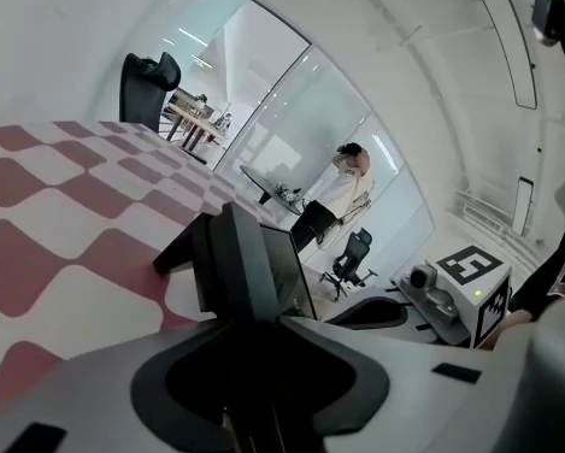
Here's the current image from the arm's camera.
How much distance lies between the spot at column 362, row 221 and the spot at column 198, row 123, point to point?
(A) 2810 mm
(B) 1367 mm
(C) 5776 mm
(A) 2810 mm
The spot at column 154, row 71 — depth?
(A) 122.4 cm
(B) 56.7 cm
(B) 56.7 cm
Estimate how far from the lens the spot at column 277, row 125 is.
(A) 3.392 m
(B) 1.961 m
(B) 1.961 m
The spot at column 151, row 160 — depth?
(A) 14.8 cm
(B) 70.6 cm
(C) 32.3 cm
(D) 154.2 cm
(C) 32.3 cm
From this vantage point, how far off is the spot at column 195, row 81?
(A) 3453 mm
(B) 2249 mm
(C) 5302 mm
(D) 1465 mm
(B) 2249 mm
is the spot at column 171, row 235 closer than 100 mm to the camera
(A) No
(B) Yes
(A) No
